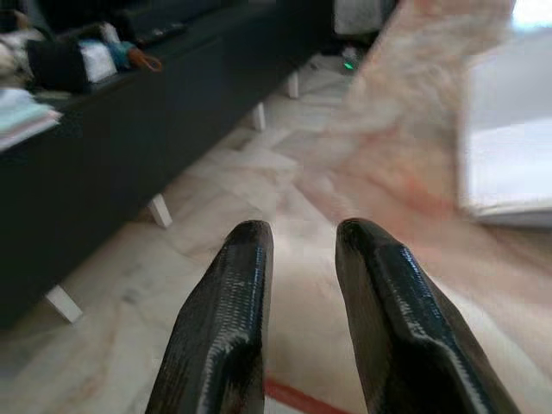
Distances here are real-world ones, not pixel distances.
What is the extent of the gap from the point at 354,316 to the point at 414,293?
0.088ft

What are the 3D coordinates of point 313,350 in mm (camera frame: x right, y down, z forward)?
(11, 49, 113)

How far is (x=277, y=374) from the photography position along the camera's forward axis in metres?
0.109

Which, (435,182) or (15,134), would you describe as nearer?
(435,182)

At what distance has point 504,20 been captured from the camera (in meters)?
0.363

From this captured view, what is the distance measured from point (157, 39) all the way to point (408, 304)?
108.5cm

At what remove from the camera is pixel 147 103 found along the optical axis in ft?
2.834

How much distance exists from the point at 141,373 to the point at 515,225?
912mm

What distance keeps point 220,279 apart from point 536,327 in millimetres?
107

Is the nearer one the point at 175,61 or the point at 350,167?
the point at 350,167

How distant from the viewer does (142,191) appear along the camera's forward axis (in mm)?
918

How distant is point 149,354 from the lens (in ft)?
2.841

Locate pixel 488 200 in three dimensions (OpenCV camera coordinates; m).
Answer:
(0.092, 0.000, 0.150)

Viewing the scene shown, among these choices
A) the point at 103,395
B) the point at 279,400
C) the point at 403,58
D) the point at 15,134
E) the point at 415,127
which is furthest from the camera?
the point at 103,395

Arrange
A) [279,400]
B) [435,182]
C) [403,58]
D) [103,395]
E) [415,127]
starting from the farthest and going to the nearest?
1. [103,395]
2. [403,58]
3. [415,127]
4. [435,182]
5. [279,400]

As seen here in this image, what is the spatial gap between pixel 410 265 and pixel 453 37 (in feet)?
1.143

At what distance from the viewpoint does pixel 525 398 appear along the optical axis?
96mm

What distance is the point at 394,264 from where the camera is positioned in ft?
0.227

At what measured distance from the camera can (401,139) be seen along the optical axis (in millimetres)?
204

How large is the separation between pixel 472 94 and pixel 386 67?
110mm

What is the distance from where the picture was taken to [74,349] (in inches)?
35.09

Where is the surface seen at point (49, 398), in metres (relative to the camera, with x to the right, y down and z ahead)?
(-0.542, 0.469, 0.813)

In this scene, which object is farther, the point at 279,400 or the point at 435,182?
the point at 435,182
